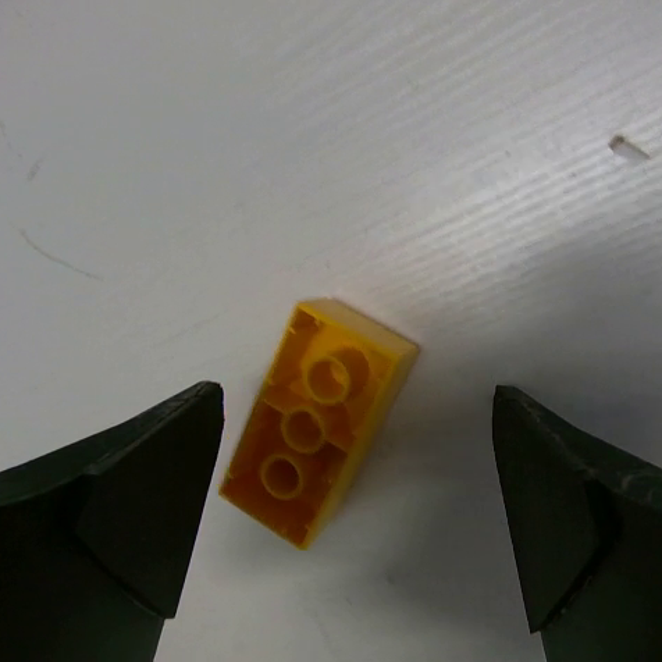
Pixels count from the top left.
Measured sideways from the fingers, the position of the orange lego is 4 mm left.
